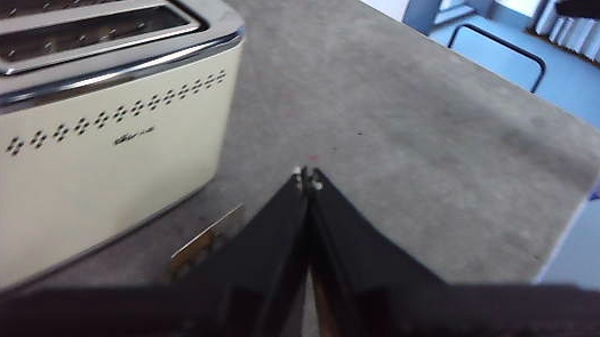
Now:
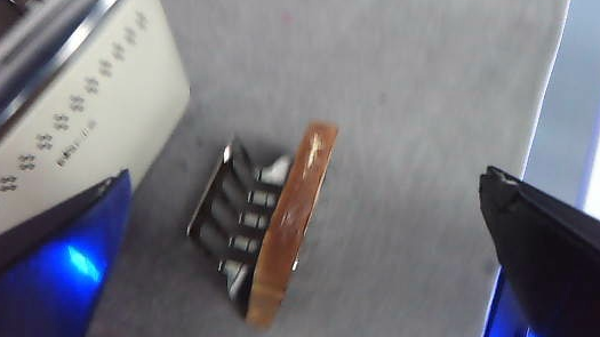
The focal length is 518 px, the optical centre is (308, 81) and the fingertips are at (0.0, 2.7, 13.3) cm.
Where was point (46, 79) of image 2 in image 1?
[146, 67]
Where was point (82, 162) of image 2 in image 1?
[127, 154]
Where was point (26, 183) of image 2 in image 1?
[89, 136]
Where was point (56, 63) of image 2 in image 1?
[156, 62]
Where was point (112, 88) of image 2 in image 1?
[177, 112]
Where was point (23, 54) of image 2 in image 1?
[131, 51]
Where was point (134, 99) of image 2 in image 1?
[182, 135]
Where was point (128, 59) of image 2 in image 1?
[197, 97]
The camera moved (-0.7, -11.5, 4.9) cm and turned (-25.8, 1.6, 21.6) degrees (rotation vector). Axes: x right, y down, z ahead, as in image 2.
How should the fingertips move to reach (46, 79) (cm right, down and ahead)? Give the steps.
Same point in image 1: (146, 67)
Lens distortion: small
Without the rotation = (146, 67) rotated by (25.8, -1.6, -21.6) degrees = (74, -107)
Disparity in y = -107 − 79 = -186 px
Pixels from centre = -107 − 81 = -188 px
Depth = (focal length × move down − pixels from centre × move ahead) ÷ disparity = (518 × (-11.5) − (-188) × 4.9) ÷ (-186) = (-5957 − (-921.2)) ÷ (-186) = -5035.8 ÷ (-186) = 27.1 cm
Right of the camera = (x − centre x) × depth ÷ focal length = (46 − 308) × 27.1 ÷ 518 = -13.7 cm
Down from the camera = (y − centre y) × depth ÷ focal length = (79 − 81) × 27.1 ÷ 518 = -0.1 cm
From the fingertips = (right, down, depth) − fingertips = (-13.7, -0.1, 27.1) − (0.0, 2.7, 13.3) = (-13.7, -2.8, 13.8) cm
If I closed now, would that point be between the fingertips? no
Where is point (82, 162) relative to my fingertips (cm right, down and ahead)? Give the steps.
Same point in image 1: (127, 154)
Lens distortion: small
Without the rotation = (127, 154) rotated by (25.8, -1.6, -21.6) degrees = (105, -12)
Disparity in y = -12 − 162 = -174 px
Pixels from centre = -12 − 81 = -93 px
Depth = (focal length × move down − pixels from centre × move ahead) ÷ disparity = (518 × (-11.5) − (-93) × 4.9) ÷ (-174) = (-5957 − (-455.7)) ÷ (-174) = -5501.3 ÷ (-174) = 31.6 cm
Right of the camera = (x − centre x) × depth ÷ focal length = (82 − 308) × 31.6 ÷ 518 = -13.8 cm
Down from the camera = (y − centre y) × depth ÷ focal length = (162 − 81) × 31.6 ÷ 518 = 4.9 cm
From the fingertips = (right, down, depth) − fingertips = (-13.8, 4.9, 31.6) − (0.0, 2.7, 13.3) = (-13.8, 2.2, 18.3) cm
If I closed now, would that point be between the fingertips? no
